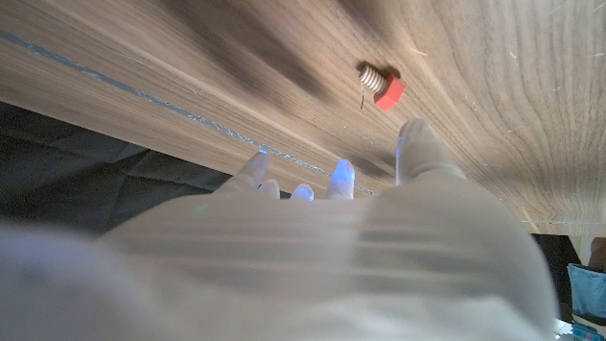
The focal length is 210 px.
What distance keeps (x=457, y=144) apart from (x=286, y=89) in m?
0.21

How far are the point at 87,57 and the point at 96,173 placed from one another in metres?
0.30

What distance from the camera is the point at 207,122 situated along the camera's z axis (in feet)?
1.01

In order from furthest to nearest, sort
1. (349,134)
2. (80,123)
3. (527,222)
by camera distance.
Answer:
1. (527,222)
2. (80,123)
3. (349,134)

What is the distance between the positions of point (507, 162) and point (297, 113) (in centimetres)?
28.7

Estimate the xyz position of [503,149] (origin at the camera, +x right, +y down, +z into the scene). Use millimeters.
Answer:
(240, -23, 251)

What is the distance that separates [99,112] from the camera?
33.5cm

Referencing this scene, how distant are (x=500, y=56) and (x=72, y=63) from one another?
15.10 inches

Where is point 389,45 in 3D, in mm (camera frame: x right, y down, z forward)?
(61, -81, 152)

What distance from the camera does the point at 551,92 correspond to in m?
0.17

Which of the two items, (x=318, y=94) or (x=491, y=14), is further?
(x=318, y=94)

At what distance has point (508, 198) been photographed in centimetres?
41.7

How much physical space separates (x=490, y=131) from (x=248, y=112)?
0.27 m

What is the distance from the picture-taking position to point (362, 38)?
0.493 ft

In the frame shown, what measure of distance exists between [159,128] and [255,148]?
0.511 ft

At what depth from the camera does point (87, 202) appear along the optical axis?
41.1cm

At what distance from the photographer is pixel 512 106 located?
0.18 m

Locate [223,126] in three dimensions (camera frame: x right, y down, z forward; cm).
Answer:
(-11.4, -5.8, 31.2)

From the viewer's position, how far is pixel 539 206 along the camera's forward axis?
43.4cm

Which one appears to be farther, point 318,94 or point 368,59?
point 318,94

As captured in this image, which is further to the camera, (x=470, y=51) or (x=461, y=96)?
(x=461, y=96)

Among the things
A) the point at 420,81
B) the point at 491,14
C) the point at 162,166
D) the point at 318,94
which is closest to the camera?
the point at 491,14

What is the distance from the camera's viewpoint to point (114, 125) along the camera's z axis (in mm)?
374
